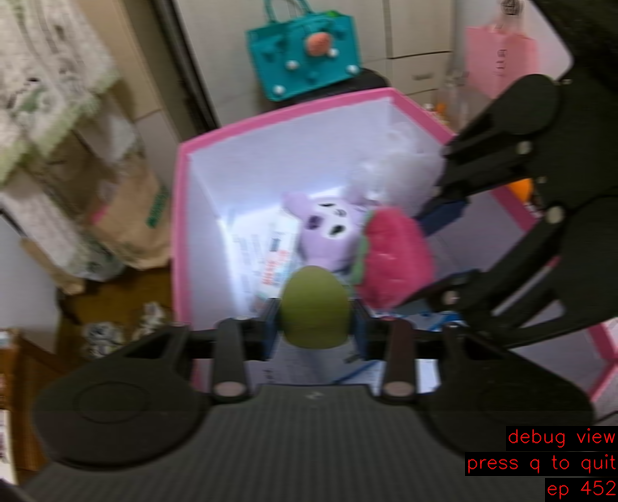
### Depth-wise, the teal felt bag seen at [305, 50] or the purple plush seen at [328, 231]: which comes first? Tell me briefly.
The purple plush is nearer.

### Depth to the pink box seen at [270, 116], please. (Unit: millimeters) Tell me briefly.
About 232 mm from the camera.

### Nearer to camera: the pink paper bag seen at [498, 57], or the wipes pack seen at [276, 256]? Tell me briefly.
The wipes pack is in front.

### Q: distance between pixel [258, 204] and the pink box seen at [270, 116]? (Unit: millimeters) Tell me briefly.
About 99 mm.

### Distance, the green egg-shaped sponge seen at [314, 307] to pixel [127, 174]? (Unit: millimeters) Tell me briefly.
Around 927 mm.

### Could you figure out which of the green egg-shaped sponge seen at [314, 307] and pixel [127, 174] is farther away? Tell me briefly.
Pixel [127, 174] is further away.

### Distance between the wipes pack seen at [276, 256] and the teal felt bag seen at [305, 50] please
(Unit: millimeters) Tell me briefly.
It comes to 675 mm.

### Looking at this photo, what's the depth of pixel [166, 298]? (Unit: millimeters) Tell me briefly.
Roughly 1030 mm.

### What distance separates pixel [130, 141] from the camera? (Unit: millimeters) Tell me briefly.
Around 860 mm.

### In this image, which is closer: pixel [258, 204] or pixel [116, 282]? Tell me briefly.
Pixel [258, 204] is in front.

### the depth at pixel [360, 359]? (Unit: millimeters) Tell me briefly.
Around 188 mm.

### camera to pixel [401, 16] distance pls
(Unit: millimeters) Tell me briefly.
Somewhere near 806 mm.

